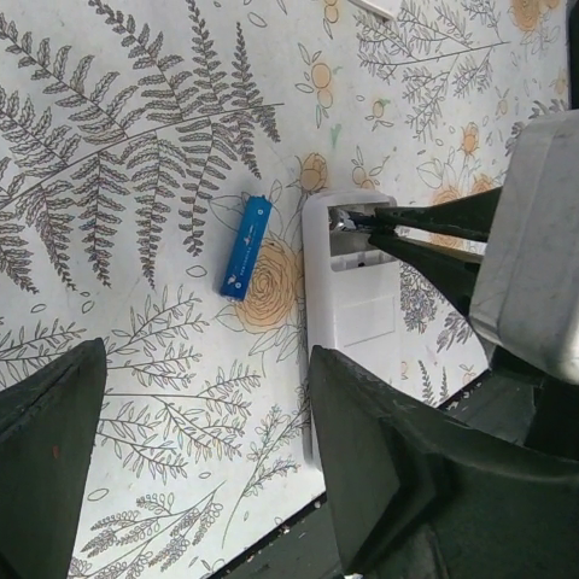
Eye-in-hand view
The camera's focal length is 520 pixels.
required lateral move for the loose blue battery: right
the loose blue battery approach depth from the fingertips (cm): 6.5
